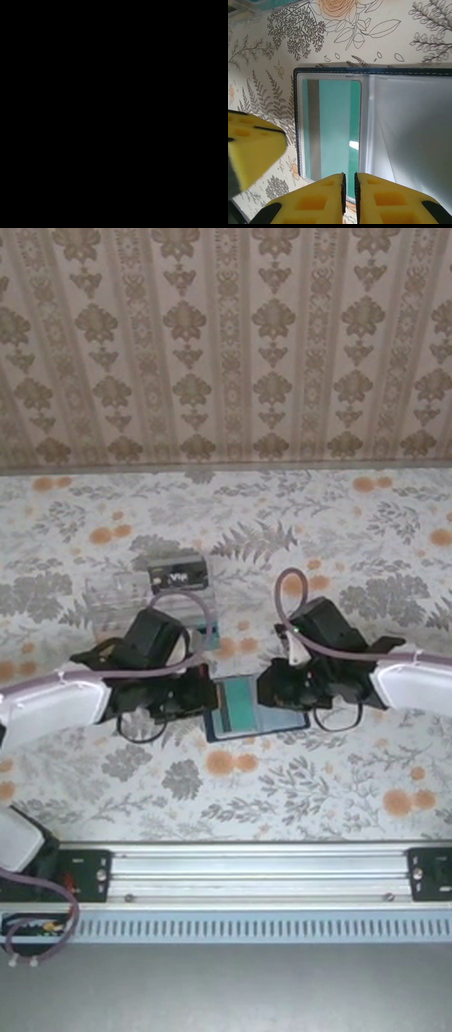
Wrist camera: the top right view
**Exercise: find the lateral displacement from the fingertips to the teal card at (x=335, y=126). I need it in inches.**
0.4 in to the left or so.

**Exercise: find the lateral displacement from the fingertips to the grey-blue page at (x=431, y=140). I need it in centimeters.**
About 4.3 cm to the right, I think.

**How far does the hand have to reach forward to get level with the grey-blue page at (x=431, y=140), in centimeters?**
1.1 cm more.

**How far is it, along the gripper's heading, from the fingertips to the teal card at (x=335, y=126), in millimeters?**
I'd say 47 mm.

